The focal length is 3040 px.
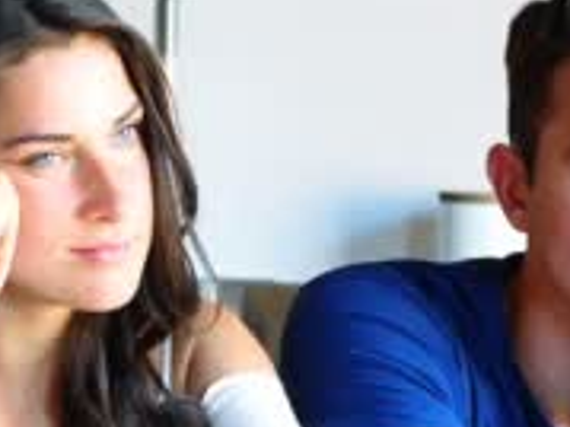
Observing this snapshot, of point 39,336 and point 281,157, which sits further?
point 281,157

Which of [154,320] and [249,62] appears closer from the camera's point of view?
[154,320]

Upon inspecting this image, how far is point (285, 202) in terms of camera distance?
12.3ft

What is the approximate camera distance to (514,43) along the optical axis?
88.7 inches

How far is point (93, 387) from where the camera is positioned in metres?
1.98

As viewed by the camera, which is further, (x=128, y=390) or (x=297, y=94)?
(x=297, y=94)

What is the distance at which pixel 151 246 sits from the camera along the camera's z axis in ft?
6.66

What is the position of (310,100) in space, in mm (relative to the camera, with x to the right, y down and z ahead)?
(31, -139, 3746)

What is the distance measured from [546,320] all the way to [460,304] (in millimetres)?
71

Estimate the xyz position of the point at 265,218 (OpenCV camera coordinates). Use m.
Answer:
(-0.02, 0.01, 3.75)

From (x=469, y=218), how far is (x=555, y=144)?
1.41 meters

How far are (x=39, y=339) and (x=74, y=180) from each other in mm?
148

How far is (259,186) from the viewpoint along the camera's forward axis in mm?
3761

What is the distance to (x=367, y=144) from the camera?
3.72 meters

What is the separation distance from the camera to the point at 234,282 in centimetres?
375

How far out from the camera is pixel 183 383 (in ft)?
6.67

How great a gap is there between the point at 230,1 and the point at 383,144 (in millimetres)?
266

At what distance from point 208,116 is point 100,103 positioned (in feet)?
6.08

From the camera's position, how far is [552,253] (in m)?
2.13

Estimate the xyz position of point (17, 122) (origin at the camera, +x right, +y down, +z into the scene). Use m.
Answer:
(-0.17, -0.06, 1.90)

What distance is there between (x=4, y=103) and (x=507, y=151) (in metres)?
0.47
